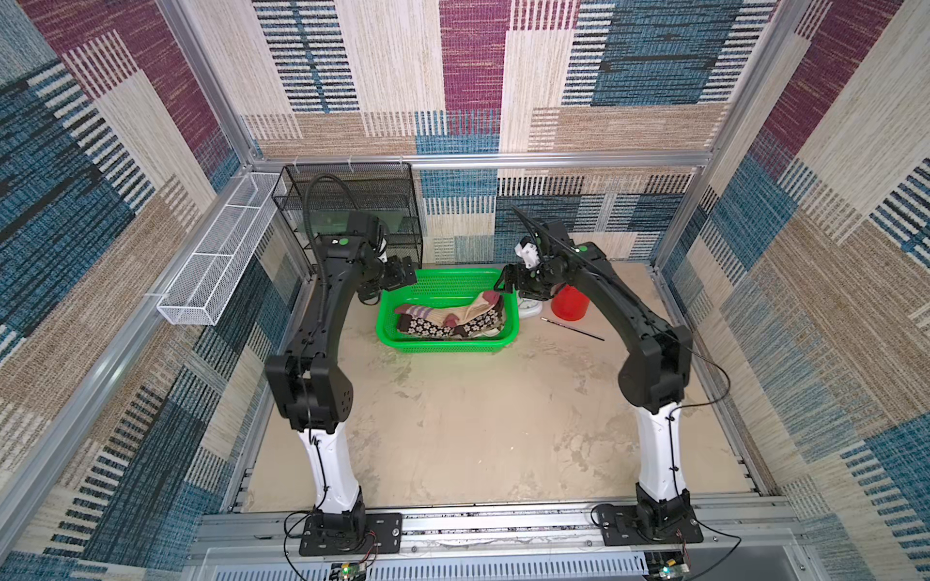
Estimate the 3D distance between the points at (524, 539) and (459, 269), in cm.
78.8
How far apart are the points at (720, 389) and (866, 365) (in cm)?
38.9
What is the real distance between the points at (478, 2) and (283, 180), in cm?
59.9
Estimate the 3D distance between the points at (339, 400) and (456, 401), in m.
0.45
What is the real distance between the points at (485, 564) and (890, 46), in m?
1.11
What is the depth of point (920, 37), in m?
0.53
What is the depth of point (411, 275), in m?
0.80
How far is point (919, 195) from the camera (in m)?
0.54
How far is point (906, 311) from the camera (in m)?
0.56
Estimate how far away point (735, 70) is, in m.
0.82
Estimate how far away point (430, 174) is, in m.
1.01
